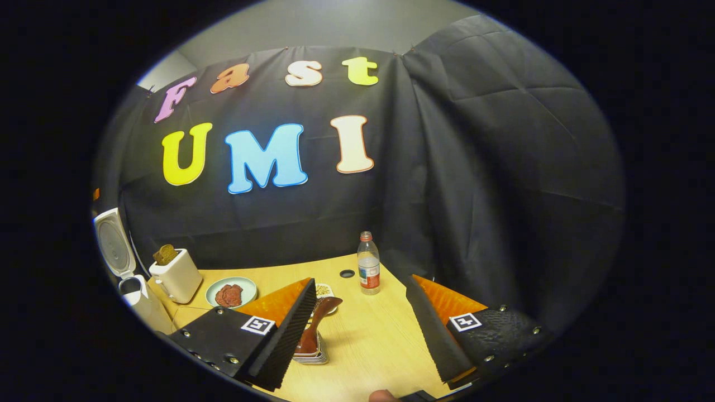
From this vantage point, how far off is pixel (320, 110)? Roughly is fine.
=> Roughly 67 cm
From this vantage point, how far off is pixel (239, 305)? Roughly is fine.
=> Roughly 36 cm
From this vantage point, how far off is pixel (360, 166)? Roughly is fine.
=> Roughly 75 cm
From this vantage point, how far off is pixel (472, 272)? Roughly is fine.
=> Roughly 51 cm
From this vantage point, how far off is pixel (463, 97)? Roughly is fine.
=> Roughly 50 cm
